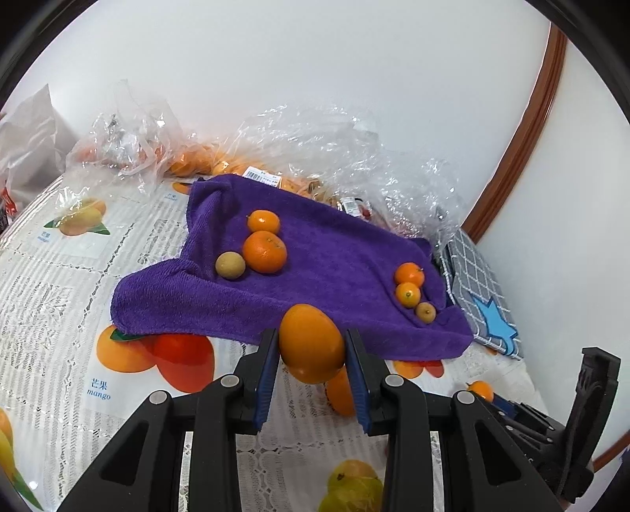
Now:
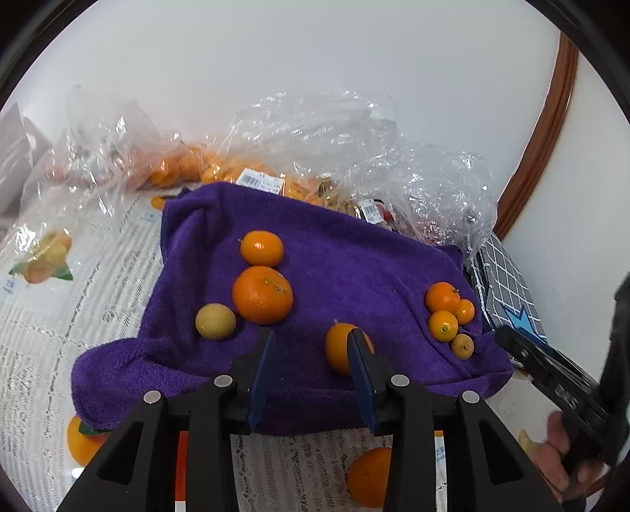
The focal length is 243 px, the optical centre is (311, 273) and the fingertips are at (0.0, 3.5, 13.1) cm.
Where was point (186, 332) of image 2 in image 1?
[209, 270]
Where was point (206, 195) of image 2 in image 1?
[223, 180]
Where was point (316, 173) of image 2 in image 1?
[307, 173]
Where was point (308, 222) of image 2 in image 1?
[299, 211]
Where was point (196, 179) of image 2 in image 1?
[207, 172]
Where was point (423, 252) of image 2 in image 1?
[395, 242]
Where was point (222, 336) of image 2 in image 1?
[234, 276]
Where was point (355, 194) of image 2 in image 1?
[338, 191]
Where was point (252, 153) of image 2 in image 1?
[255, 154]
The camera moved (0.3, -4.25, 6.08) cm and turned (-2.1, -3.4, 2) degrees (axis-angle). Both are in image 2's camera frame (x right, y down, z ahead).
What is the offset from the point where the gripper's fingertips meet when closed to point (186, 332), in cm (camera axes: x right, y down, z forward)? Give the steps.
Match in image 1: (209, 270)
Lens distortion: too large to triangulate
Estimated depth ~ 12.8 cm
Right of the camera ~ -7.4 cm
Down from the camera ~ 3.6 cm
Offset = (right, down, depth) - fingertips = (-7.4, 3.6, 12.8) - (0.0, 3.5, 13.1) = (-7.4, 0.1, -0.3) cm
Would closing now pinch that exact spot? no
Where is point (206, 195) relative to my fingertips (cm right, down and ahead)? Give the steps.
Match in image 1: (223, 180)
Lens distortion: large, but it has little effect on this depth
Corrected for the turn = (223, 180) rotated by (2.1, 3.4, -2) degrees = (235, 174)
Parallax in x = 235 - 206 = 29 px
Pixels from centre = 235 - 311 = -76 px
Depth = (focal length * move right - pixels from centre * move ahead) / parallax = (243 * 0.3 - (-76) * 6.08) / 29 = (72.9 - (-462.08)) / 29 = 534.98 / 29 = 18.4 cm
Right of the camera ~ -8.9 cm
Down from the camera ~ -6.6 cm
Offset = (right, down, depth) - fingertips = (-8.9, -6.6, 18.4) - (0.0, 3.5, 13.1) = (-8.9, -10.1, 5.3) cm
Would closing now pinch that exact spot? no
